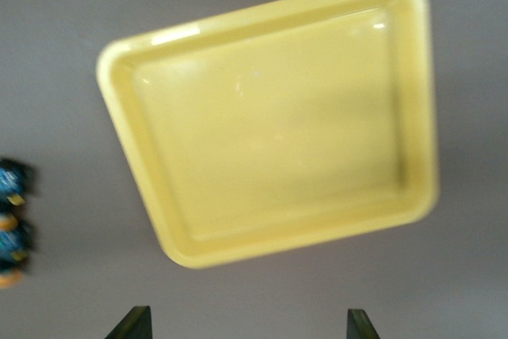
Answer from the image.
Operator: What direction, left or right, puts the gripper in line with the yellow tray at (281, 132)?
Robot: right
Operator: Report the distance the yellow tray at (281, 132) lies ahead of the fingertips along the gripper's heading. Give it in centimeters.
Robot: around 23.6 cm
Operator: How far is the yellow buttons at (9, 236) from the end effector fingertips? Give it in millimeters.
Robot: around 379 mm
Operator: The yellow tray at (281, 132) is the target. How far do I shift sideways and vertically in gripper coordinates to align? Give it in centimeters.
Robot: 2.1 cm to the right, 10.4 cm up
